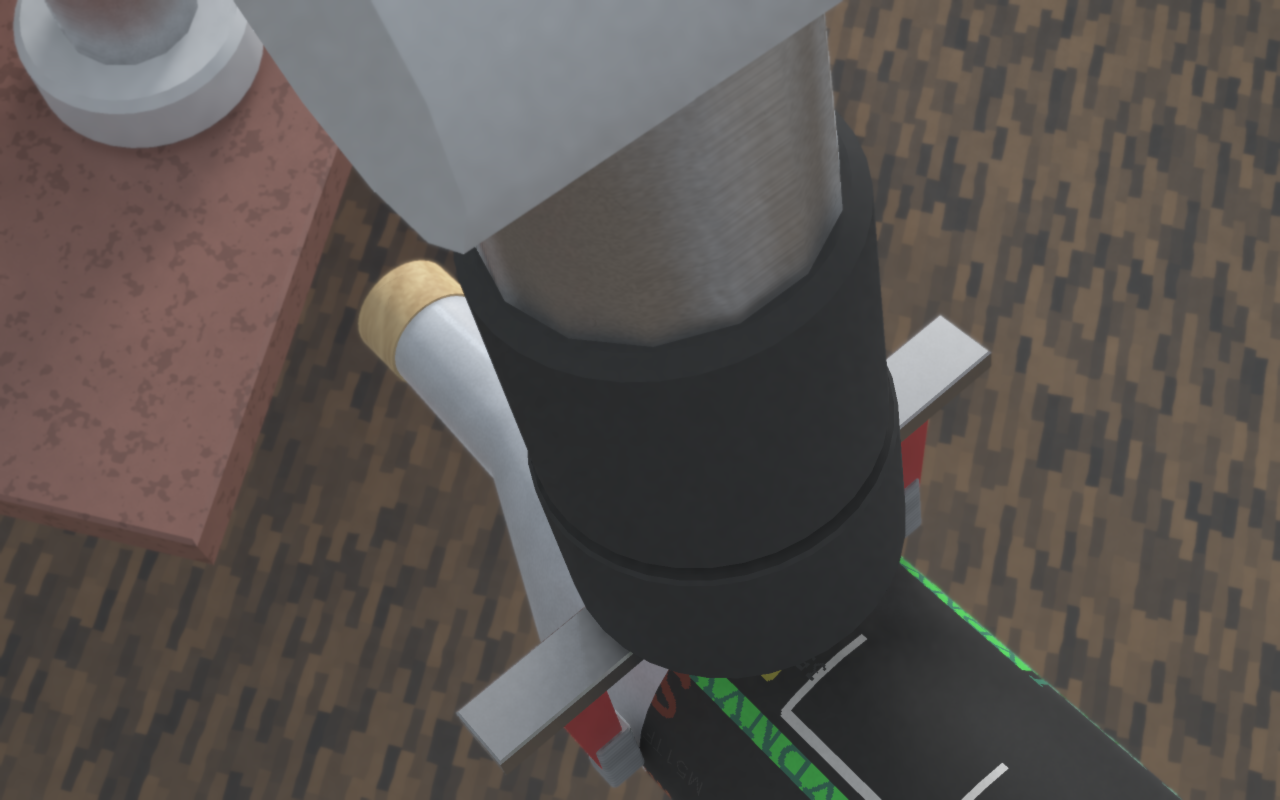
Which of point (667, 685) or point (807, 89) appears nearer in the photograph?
point (807, 89)

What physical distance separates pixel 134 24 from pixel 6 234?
10.7 centimetres

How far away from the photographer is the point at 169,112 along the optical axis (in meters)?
0.681

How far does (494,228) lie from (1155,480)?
4.144 feet

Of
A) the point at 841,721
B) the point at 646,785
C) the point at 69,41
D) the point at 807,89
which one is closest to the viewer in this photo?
the point at 807,89

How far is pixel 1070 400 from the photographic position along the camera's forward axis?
1.398m

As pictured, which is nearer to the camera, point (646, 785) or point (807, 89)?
point (807, 89)

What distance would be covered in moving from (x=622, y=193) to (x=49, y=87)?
53.4cm

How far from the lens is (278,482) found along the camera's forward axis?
54.21 inches

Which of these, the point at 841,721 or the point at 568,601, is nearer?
the point at 841,721

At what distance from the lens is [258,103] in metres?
0.712

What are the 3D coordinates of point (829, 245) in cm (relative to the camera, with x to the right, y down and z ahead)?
(2.8, -2.3, 24.3)

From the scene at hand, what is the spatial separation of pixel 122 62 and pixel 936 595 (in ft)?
1.502

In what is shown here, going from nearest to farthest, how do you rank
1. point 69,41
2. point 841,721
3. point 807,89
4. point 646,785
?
point 807,89 → point 841,721 → point 69,41 → point 646,785

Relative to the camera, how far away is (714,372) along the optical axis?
238mm

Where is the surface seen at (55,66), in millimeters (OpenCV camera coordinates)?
(-240, -137, 679)

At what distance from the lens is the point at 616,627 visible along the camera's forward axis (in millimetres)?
315

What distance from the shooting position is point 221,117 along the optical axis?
27.73 inches

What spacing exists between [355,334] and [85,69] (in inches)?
29.61

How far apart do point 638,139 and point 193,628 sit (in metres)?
1.203

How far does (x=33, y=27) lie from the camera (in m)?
0.686

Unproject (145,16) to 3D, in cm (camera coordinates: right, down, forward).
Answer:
(-19.6, -15.2, 65.6)

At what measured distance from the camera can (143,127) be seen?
68.6 centimetres
